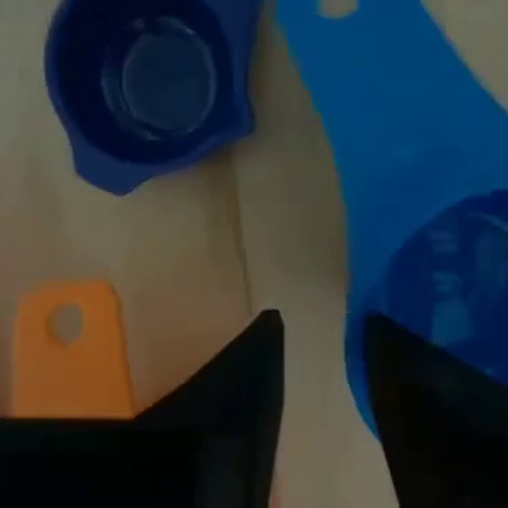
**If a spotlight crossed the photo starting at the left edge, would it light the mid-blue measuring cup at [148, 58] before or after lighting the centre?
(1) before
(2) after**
(1) before

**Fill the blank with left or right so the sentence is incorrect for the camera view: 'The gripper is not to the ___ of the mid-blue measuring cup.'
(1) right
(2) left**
(1) right

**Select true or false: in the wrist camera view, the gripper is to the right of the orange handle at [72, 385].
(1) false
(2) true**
(2) true

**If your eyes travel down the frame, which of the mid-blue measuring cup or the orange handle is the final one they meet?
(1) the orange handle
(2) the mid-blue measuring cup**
(1) the orange handle

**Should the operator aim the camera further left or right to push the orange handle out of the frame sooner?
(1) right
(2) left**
(1) right

